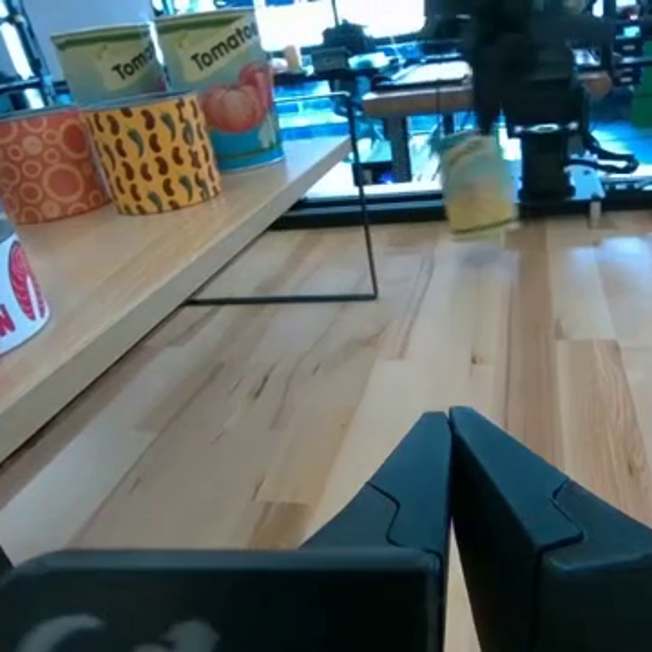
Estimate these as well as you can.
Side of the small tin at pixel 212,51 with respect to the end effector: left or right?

Left.

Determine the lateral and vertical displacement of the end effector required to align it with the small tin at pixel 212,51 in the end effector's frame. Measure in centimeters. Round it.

Left: 12 centimeters; up: 10 centimeters.

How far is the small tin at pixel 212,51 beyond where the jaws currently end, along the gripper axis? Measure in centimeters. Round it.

30 centimeters.

